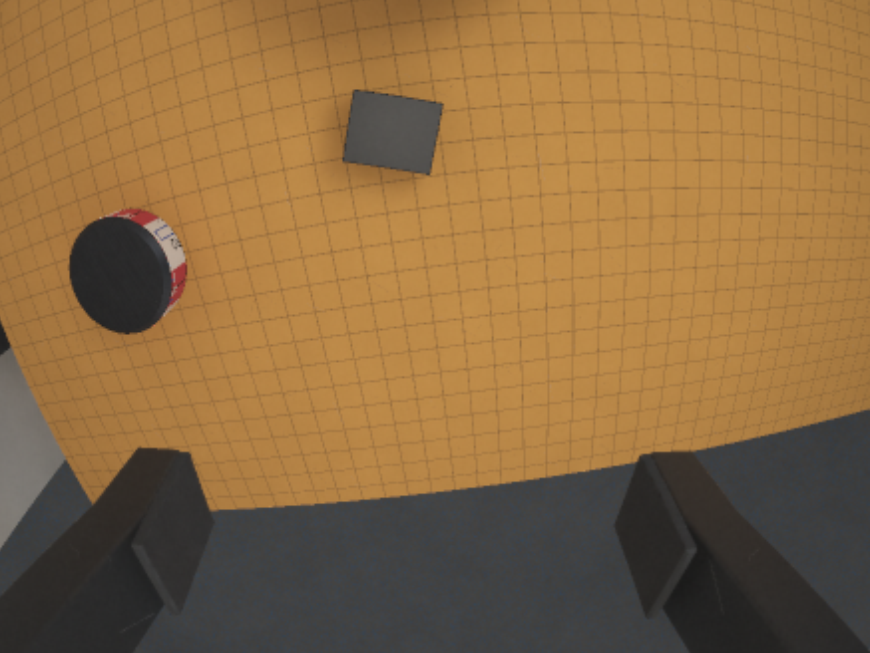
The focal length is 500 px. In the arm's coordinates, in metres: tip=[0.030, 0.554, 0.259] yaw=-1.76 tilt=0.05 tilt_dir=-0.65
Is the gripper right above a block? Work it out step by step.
Block: pixel (393, 132)
Spot straight below the gripper: (407, 216)
Gap right in the picture ≈ -0.008 m
Gap up in the picture ≈ 0.057 m
Picture right, in the arm's axes = (cos(yaw), sin(yaw)) = (cos(-1.76), sin(-1.76)) = (-0.188, -0.982)
Picture up, in the arm's axes = (-sin(yaw), cos(yaw)) = (0.982, -0.188)
Move = gap right × picture right + gap up × picture up = -0.008 × (-0.188, -0.982) + 0.057 × (0.982, -0.188) = (0.057, -0.003) m
Target = tip + move = (0.030, 0.554) + (0.057, -0.003) = (0.087, 0.551) m
Length of the move = √(0.057² + (-0.003)²) = 0.057 m
Lined up (within 0.02 m)? 0.057 ≥ 0.02, so no
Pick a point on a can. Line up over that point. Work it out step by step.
Can: pixel (128, 269)
Spot straight below the gripper: (407, 216)
Gap right in the picture ≈ -0.184 m
Gap up in the picture ≈ -0.017 m
Picture right, in the arm's axes = (cos(yaw), sin(yaw)) = (cos(-1.76), sin(-1.76)) = (-0.188, -0.982)
Picture up, in the arm's axes = (-sin(yaw), cos(yaw)) = (0.982, -0.188)
Move = gap right × picture right + gap up × picture up = -0.184 × (-0.188, -0.982) + (-0.017) × (0.982, -0.188) = (0.018, 0.184) m
Target = tip + move = (0.030, 0.554) + (0.018, 0.184) = (0.048, 0.738) m
Length of the move = √(0.018² + 0.184²) = 0.185 m
Lined up already (within 0.02 m)? 0.185 ≥ 0.02, so no
